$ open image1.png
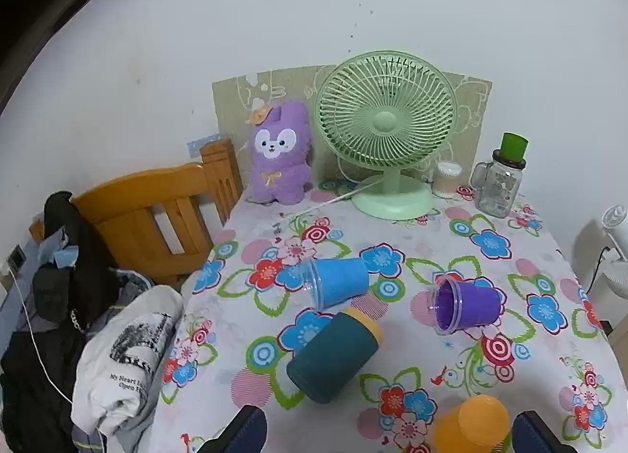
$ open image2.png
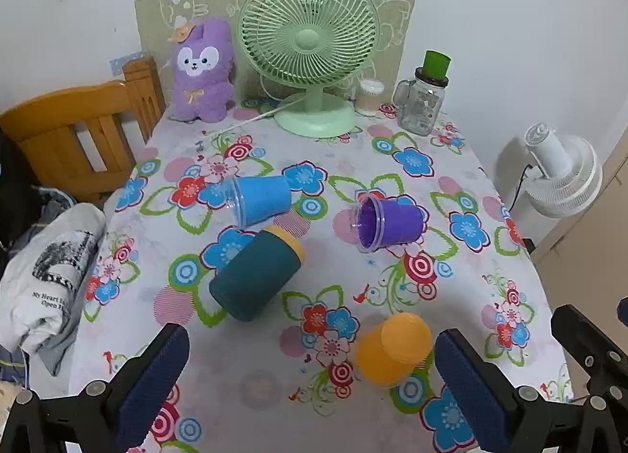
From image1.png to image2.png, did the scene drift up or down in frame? up
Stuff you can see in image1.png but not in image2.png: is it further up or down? up
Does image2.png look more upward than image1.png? no
